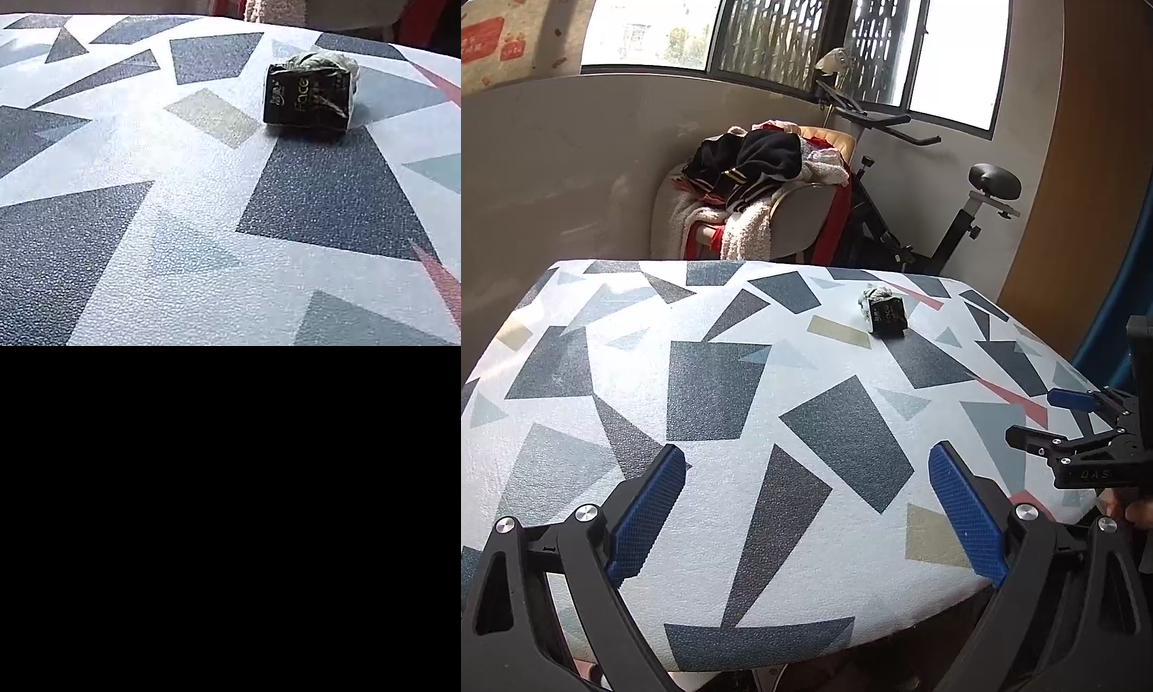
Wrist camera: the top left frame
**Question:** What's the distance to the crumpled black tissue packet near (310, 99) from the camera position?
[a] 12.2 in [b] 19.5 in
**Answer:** [a]

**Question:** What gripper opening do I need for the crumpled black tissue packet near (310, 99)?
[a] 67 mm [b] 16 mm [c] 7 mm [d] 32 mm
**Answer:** [a]

